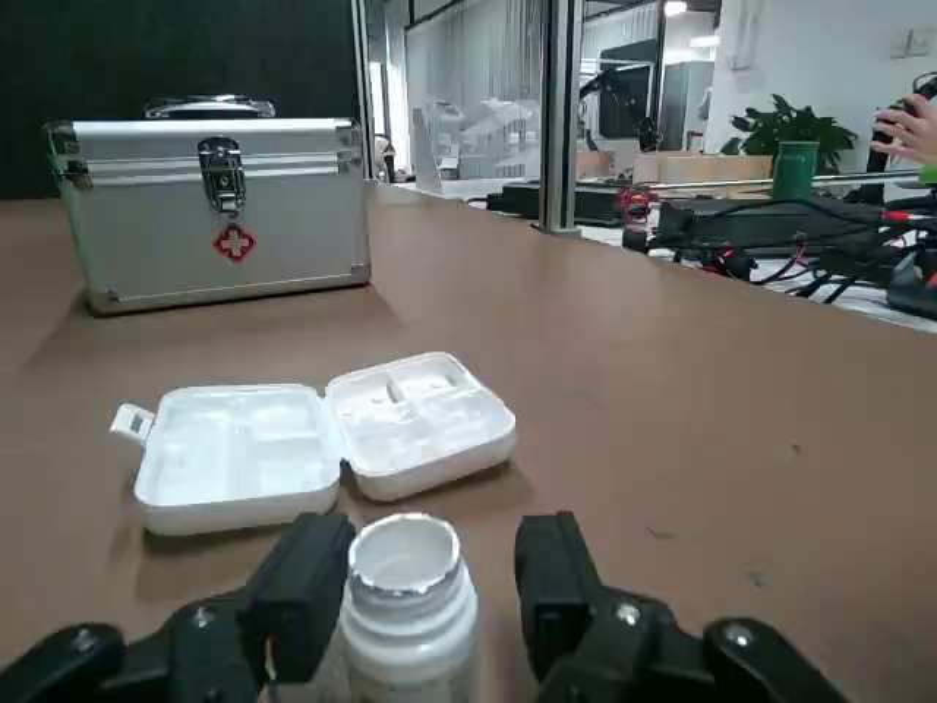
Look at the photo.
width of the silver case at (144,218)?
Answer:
15 cm
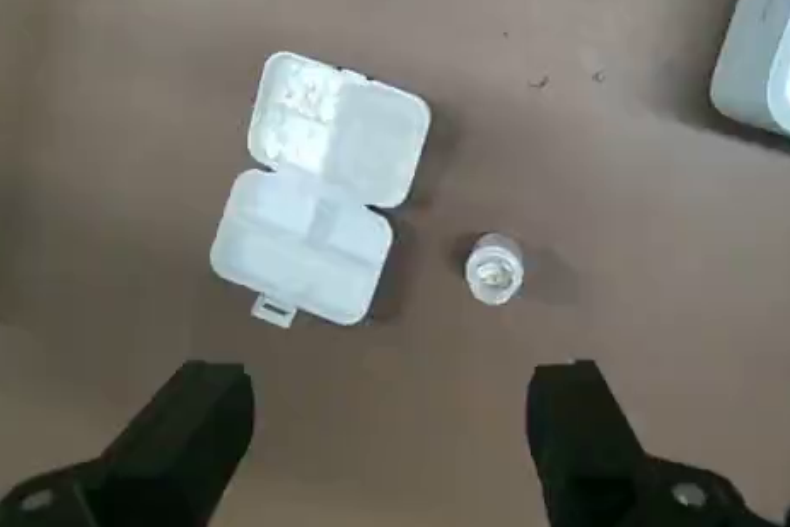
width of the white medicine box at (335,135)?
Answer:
10 cm
